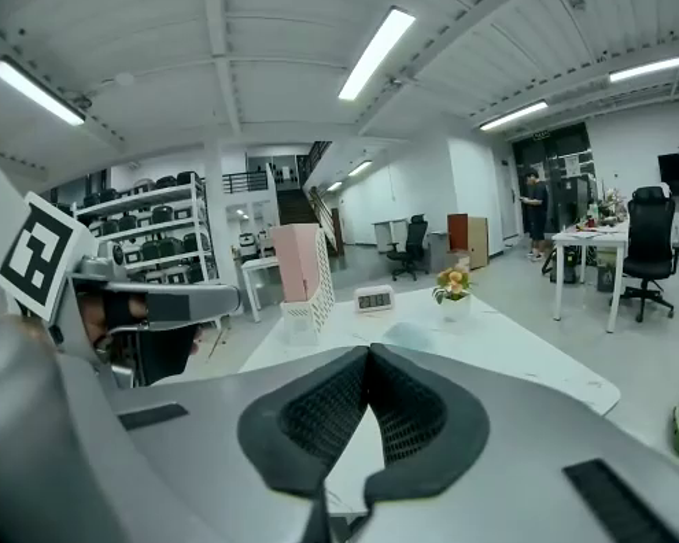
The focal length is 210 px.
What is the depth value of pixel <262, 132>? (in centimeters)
276 cm
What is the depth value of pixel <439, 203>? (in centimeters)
323 cm
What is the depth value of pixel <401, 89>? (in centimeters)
188 cm
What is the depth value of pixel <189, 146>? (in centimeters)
268 cm
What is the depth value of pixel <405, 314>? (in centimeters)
63 cm
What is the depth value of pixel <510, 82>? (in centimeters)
156 cm
